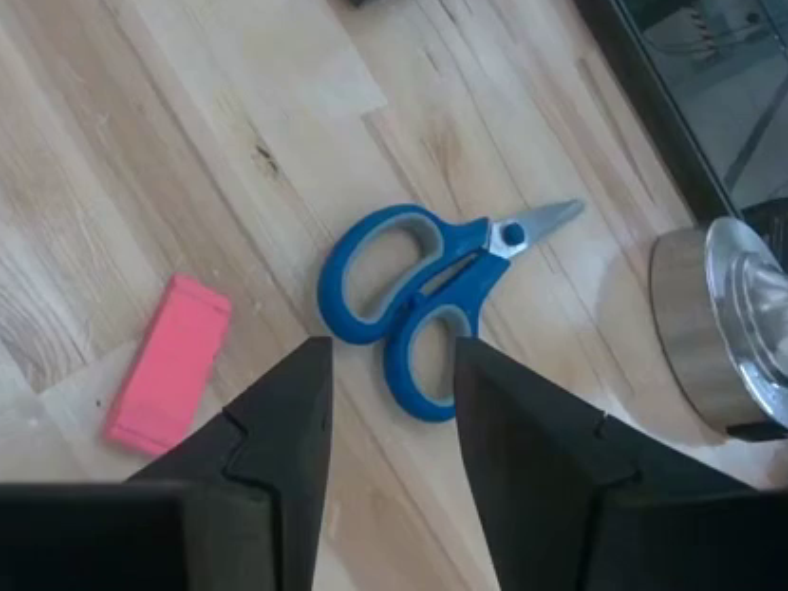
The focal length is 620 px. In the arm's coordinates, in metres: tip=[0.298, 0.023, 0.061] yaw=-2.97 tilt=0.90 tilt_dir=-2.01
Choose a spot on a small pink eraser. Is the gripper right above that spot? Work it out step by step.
Small pink eraser: at (154, 407)
Spot straight below the gripper: (209, 396)
Gap right in the image ≈ -0.015 m
Gap up in the image ≈ -0.004 m
Image right, in the arm's axes = (cos(yaw), sin(yaw)) = (cos(-2.97), sin(-2.97)) = (-0.985, -0.171)
Image up, in the arm's axes = (-sin(yaw), cos(yaw)) = (0.171, -0.985)
Move = gap right × image right + gap up × image up = -0.015 × (-0.985, -0.171) + (-0.004) × (0.171, -0.985) = (0.014, 0.007) m
Goal = tip + move = (0.298, 0.023) + (0.014, 0.007) = (0.312, 0.030) m
Length of the move = √(0.014² + 0.007²) = 0.016 m
Lined up (within 0.02 m)? 0.016 < 0.02, so yes
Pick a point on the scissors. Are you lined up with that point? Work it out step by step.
Scissors: at (483, 242)
Spot straight below the gripper: (209, 396)
Gap right in the image ≈ 0.118 m
Gap up in the image ≈ 0.070 m
Image right, in the arm's axes = (cos(yaw), sin(yaw)) = (cos(-2.97), sin(-2.97)) = (-0.985, -0.171)
Image up, in the arm's axes = (-sin(yaw), cos(yaw)) = (0.171, -0.985)
Move = gap right × image right + gap up × image up = 0.118 × (-0.985, -0.171) + 0.070 × (0.171, -0.985) = (-0.104, -0.089) m
Goal = tip + move = (0.298, 0.023) + (-0.104, -0.089) = (0.194, -0.066) m
Length of the move = √((-0.104)² + (-0.089)²) = 0.137 m
Lined up (within 0.02 m)? 0.137 ≥ 0.02, so no
